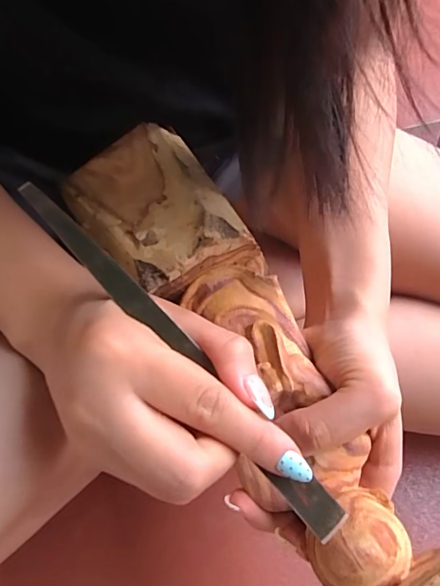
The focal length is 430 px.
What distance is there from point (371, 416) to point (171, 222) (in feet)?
0.464

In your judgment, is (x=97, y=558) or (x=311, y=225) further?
(x=97, y=558)

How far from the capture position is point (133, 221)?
249mm

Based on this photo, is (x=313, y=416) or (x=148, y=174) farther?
(x=148, y=174)

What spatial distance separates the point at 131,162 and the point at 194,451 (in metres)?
0.187

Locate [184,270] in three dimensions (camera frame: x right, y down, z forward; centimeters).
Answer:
(-1.9, -1.2, 23.0)

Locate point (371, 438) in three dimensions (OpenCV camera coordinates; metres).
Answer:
(0.073, 0.070, 0.208)

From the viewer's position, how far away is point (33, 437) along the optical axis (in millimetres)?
212

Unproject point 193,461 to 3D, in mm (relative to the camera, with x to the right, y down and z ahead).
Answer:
(-10, 60, 154)

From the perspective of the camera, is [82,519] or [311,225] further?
[82,519]

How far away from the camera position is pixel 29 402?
216 millimetres

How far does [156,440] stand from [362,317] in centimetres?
12.9

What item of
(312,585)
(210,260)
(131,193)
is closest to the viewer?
(210,260)

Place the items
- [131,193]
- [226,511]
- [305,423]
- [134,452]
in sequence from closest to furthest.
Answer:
[134,452] < [305,423] < [131,193] < [226,511]

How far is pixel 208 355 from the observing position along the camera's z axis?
0.579 ft

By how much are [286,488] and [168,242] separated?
13.5cm

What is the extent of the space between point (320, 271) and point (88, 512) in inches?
10.11

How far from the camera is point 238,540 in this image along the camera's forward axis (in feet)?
1.085

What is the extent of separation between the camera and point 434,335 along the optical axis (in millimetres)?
301

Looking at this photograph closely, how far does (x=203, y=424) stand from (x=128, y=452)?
2.9 cm

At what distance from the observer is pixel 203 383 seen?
163 millimetres

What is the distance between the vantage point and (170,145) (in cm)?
26.5

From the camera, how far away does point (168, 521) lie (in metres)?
0.337
